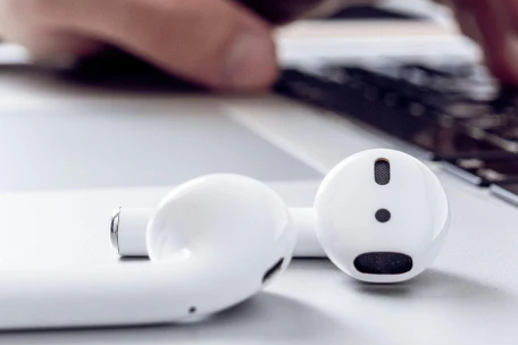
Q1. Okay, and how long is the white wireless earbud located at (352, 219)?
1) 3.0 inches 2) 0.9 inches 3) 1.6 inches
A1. 3)

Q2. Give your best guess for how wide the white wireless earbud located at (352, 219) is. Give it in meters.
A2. 0.014 meters

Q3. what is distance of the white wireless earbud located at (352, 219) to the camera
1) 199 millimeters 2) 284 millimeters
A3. 1)

